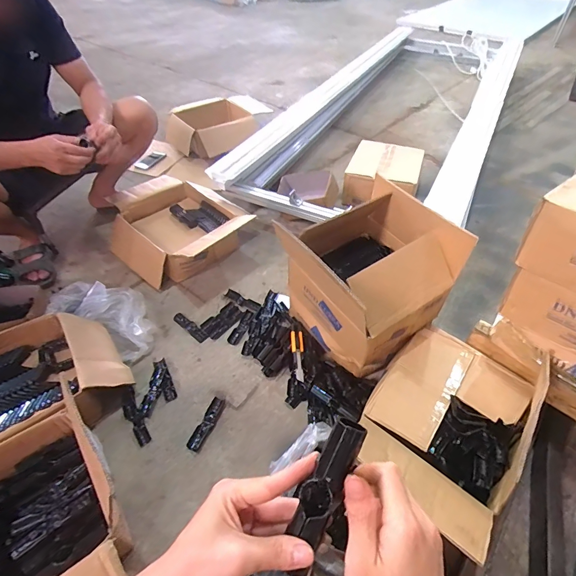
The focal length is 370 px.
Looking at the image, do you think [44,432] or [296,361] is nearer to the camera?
[44,432]

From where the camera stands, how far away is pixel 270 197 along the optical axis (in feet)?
4.370

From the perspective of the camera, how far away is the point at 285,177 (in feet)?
4.690

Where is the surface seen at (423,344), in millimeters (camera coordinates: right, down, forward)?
(334, 140, 904)

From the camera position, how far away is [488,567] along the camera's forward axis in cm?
70.9

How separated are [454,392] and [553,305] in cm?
26.6

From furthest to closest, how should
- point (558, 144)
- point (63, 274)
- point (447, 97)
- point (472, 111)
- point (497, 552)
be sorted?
point (447, 97), point (558, 144), point (472, 111), point (63, 274), point (497, 552)

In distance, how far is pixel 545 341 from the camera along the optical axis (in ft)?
2.397

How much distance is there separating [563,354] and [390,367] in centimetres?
33.8

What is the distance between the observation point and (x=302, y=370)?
0.944m

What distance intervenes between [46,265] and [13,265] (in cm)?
10.9

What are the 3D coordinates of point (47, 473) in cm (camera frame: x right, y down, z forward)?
(-47.3, 36.4, 71.8)

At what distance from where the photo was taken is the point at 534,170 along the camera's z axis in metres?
1.731

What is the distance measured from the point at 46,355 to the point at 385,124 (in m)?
1.963

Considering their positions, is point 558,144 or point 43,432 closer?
point 43,432

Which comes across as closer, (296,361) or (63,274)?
(296,361)

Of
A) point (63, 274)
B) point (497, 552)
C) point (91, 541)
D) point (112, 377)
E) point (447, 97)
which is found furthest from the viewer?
point (447, 97)

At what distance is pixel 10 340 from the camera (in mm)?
933

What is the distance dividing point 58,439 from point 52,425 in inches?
1.92

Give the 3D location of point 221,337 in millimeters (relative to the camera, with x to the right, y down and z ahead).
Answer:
(-195, 145, 1067)

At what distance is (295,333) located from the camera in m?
1.012

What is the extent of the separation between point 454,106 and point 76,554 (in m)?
2.694

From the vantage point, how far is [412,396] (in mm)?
786
